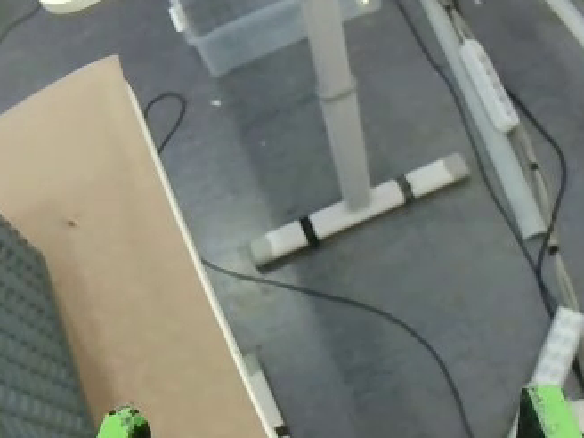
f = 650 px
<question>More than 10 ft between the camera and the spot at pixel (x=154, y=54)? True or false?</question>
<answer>False</answer>
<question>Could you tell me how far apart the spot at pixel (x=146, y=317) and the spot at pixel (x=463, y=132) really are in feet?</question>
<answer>3.9 ft</answer>
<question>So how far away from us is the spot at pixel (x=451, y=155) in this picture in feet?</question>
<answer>4.6 ft</answer>
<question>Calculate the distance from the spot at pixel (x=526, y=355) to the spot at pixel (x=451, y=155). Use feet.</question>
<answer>1.5 ft</answer>
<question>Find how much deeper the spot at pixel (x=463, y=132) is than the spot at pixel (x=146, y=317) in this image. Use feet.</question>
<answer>3.4 ft</answer>
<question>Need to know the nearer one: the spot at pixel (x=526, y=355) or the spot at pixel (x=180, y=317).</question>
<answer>The spot at pixel (x=180, y=317)</answer>
